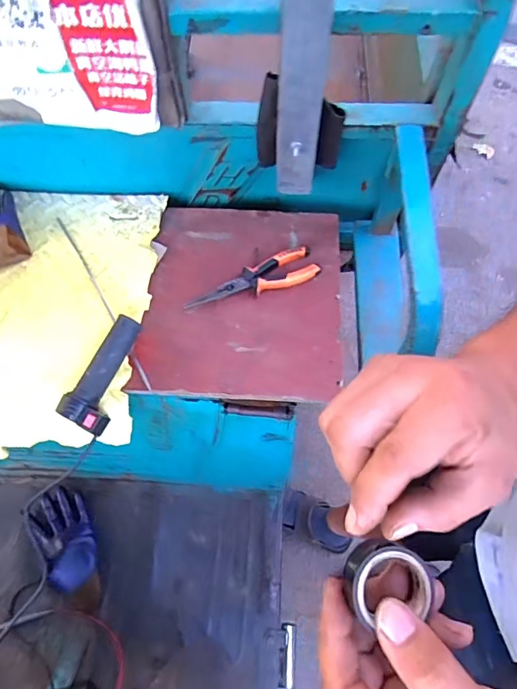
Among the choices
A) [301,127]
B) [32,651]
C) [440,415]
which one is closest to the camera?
[440,415]

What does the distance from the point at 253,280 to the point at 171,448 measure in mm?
310

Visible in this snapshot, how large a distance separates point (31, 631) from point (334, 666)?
0.841 meters

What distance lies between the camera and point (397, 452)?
229mm

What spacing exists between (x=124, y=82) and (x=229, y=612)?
858 millimetres

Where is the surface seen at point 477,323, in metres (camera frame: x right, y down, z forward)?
(0.724, -0.075, 1.511)

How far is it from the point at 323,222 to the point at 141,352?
0.331 metres

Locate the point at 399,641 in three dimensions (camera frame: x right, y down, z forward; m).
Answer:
(0.067, 0.141, 0.226)

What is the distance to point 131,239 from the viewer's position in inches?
26.54

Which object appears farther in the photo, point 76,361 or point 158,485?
point 158,485

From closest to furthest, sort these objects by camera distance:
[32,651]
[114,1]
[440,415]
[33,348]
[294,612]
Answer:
[440,415]
[114,1]
[33,348]
[32,651]
[294,612]

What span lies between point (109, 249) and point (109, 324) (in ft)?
0.401

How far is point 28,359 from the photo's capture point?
0.615 m

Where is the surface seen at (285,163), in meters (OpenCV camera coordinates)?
(0.036, -0.246, 0.604)

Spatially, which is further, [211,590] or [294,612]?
[294,612]

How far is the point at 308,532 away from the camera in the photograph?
1195 millimetres

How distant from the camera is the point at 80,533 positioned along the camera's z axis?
0.895 m

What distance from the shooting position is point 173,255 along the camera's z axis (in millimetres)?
681

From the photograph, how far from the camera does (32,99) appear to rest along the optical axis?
0.526 metres

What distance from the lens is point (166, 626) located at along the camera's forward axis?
0.846m

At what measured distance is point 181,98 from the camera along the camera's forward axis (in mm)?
539

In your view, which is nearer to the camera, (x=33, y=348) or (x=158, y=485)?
(x=33, y=348)

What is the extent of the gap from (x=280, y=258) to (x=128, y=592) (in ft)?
2.216
